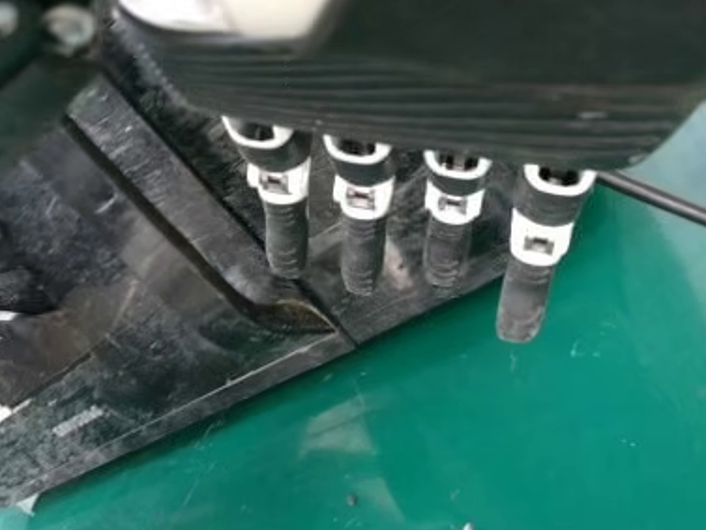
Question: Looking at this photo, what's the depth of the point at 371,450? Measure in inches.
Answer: 10.2 in

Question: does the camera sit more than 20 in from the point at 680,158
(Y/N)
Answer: N

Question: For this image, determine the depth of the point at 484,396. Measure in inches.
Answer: 9.6 in

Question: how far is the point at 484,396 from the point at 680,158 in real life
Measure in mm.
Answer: 137 mm

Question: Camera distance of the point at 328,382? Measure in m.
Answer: 0.307 m

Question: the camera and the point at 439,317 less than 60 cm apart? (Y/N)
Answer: Y

